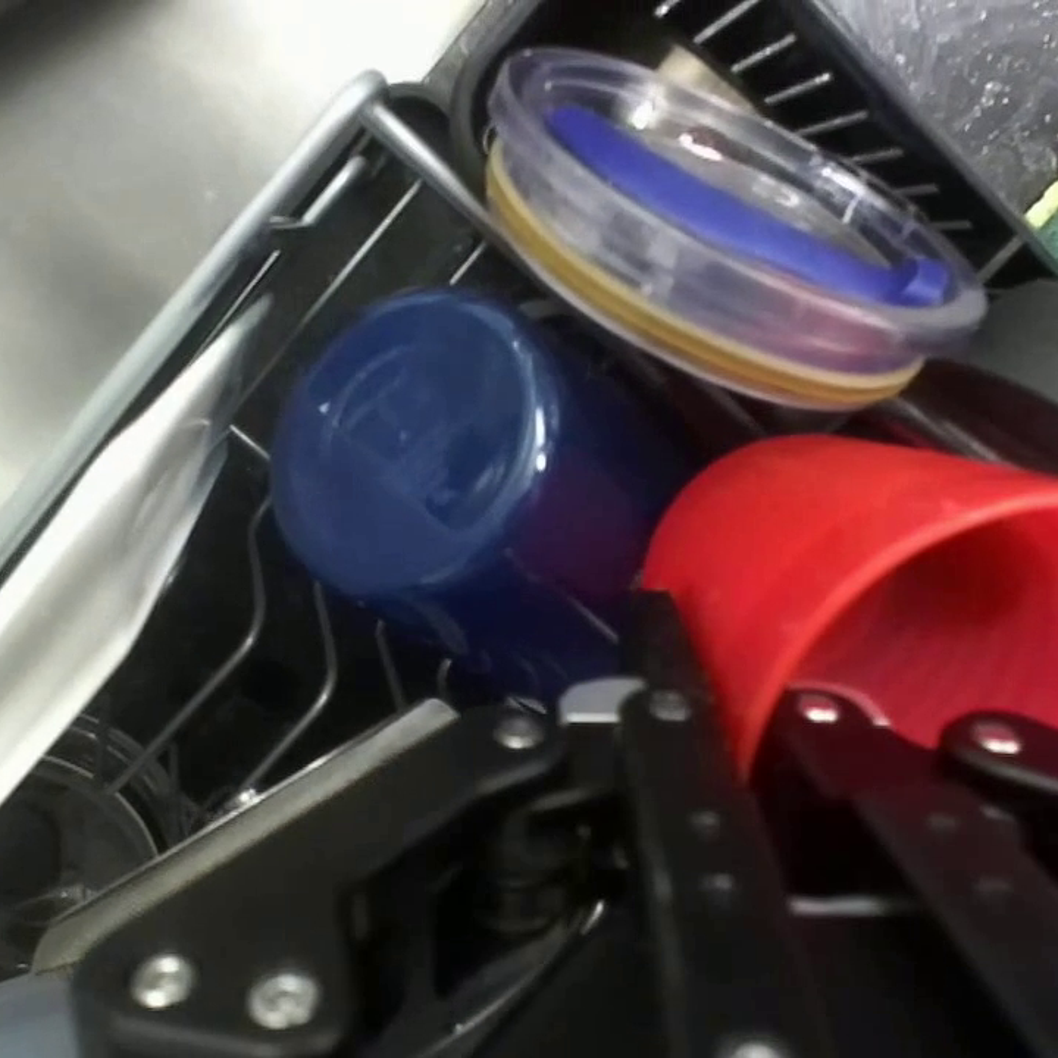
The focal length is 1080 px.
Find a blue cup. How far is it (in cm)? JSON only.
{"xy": [479, 475], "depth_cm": 17.8}
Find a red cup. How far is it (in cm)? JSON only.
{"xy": [925, 582], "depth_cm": 19.6}
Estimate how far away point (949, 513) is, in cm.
12.8
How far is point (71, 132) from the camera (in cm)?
45.6
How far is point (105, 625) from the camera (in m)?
0.160
